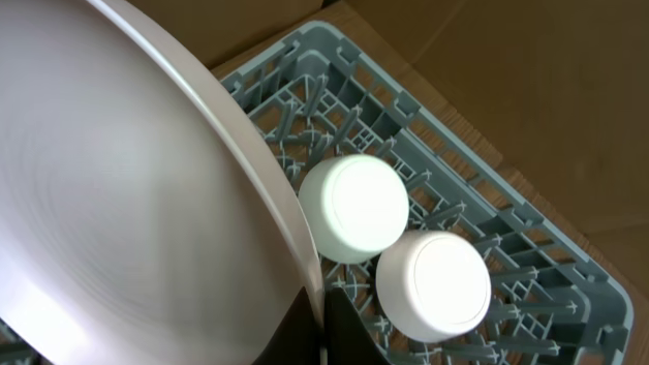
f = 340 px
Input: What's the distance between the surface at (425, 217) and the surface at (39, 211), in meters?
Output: ~0.381 meters.
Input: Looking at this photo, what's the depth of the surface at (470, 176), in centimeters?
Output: ~40.5 centimeters.
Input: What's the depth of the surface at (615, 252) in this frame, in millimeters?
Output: ~500 millimeters.
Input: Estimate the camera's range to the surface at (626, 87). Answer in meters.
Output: ~0.366 meters.
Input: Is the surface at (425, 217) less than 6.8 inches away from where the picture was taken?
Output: Nope.
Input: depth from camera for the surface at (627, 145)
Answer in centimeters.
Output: ~40.1 centimeters.
